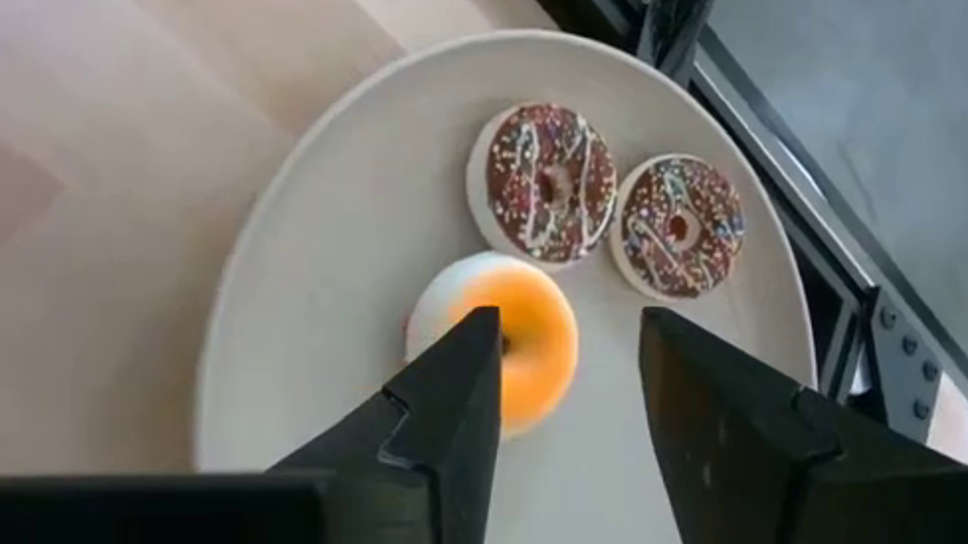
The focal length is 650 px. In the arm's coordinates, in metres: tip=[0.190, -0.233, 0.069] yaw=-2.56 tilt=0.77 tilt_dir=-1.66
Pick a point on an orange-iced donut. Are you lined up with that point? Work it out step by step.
Orange-iced donut: pixel (484, 281)
Where the gripper would land if lowered straight down: (411, 351)
Offset right in the image ≈ 0.011 m
Offset up in the image ≈ 0.018 m
Image right, in the arm's axes = (cos(yaw), sin(yaw)) = (cos(-2.56), sin(-2.56)) = (-0.836, -0.549)
Image up, in the arm's axes = (-sin(yaw), cos(yaw)) = (0.549, -0.836)
Move = offset right × image right + offset up × image up = 0.011 × (-0.836, -0.549) + 0.018 × (0.549, -0.836) = (0.001, -0.021) m
Target = tip + move = (0.190, -0.233) + (0.001, -0.021) = (0.191, -0.254) m
Length of the move = √(0.001² + (-0.021)²) = 0.021 m
Lined up (within 0.02 m)? 0.021 ≥ 0.02, so no
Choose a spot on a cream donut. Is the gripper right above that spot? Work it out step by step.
Cream donut: pixel (541, 179)
Where the gripper would land if lowered straight down: (411, 351)
Offset right in the image ≈ 0.028 m
Offset up in the image ≈ 0.048 m
Image right, in the arm's axes = (cos(yaw), sin(yaw)) = (cos(-2.56), sin(-2.56)) = (-0.836, -0.549)
Image up, in the arm's axes = (-sin(yaw), cos(yaw)) = (0.549, -0.836)
Move = offset right × image right + offset up × image up = 0.028 × (-0.836, -0.549) + 0.048 × (0.549, -0.836) = (0.003, -0.056) m
Target = tip + move = (0.190, -0.233) + (0.003, -0.056) = (0.193, -0.289) m
Length of the move = √(0.003² + (-0.056)²) = 0.056 m
Lined up (within 0.02 m)? 0.056 ≥ 0.02, so no
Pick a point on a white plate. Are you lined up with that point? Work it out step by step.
White plate: pixel (361, 224)
Where the gripper would land if lowered straight down: (411, 351)
Offset right in the image ≈ -0.020 m
Offset up in the image ≈ 0.032 m
Image right, in the arm's axes = (cos(yaw), sin(yaw)) = (cos(-2.56), sin(-2.56)) = (-0.836, -0.549)
Image up, in the arm's axes = (-sin(yaw), cos(yaw)) = (0.549, -0.836)
Move = offset right × image right + offset up × image up = -0.020 × (-0.836, -0.549) + 0.032 × (0.549, -0.836) = (0.034, -0.016) m
Target = tip + move = (0.190, -0.233) + (0.034, -0.016) = (0.224, -0.249) m
Length of the move = √(0.034² + (-0.016)²) = 0.038 m
Lined up (within 0.02 m)? 0.038 ≥ 0.02, so no
